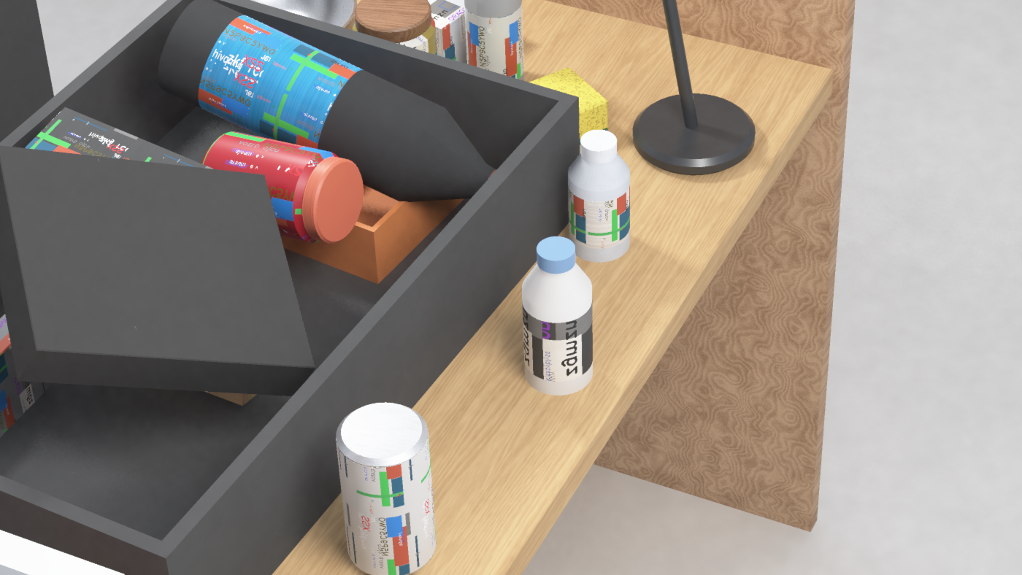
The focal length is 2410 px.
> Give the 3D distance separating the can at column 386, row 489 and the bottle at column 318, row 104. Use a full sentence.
In the real scene, the can at column 386, row 489 and the bottle at column 318, row 104 are separated by 0.42 meters, point to point.
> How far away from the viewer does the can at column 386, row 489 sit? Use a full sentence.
From the viewpoint of this photo, the can at column 386, row 489 is 1.71 meters away.
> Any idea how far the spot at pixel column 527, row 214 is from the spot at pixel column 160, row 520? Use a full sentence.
The vector from the spot at pixel column 527, row 214 to the spot at pixel column 160, row 520 has a length of 0.41 meters.
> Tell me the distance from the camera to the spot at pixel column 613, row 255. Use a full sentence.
Judging by eye, the spot at pixel column 613, row 255 is 2.04 meters from the camera.
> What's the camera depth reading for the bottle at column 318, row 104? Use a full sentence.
Looking through the camera, the bottle at column 318, row 104 is about 2.00 meters away.
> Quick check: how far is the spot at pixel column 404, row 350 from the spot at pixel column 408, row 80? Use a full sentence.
Taking depth into account, the spot at pixel column 404, row 350 and the spot at pixel column 408, row 80 are 0.32 meters apart.
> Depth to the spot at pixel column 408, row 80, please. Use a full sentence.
The estimated depth of the spot at pixel column 408, row 80 from the camera is 2.10 meters.
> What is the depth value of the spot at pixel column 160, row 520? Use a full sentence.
The camera sees the spot at pixel column 160, row 520 at a depth of 1.82 meters.
